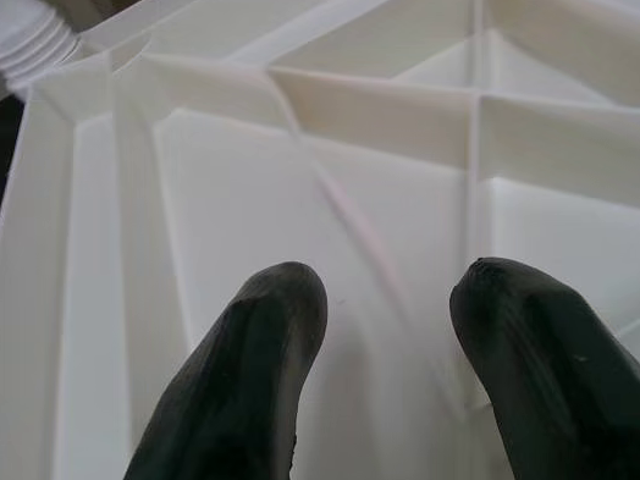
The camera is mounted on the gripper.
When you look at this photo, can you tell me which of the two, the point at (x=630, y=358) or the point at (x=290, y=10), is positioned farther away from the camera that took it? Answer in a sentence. Of the point at (x=630, y=358) and the point at (x=290, y=10), the more remote from the camera is the point at (x=290, y=10).
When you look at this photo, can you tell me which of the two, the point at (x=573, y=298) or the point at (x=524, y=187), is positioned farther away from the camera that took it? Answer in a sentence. Of the point at (x=573, y=298) and the point at (x=524, y=187), the more remote from the camera is the point at (x=524, y=187).
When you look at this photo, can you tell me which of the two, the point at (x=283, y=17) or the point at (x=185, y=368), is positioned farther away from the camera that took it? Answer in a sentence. Of the point at (x=283, y=17) and the point at (x=185, y=368), the more remote from the camera is the point at (x=283, y=17).
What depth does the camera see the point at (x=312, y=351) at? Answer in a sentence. The z-distance from the camera to the point at (x=312, y=351) is 9.3 cm.
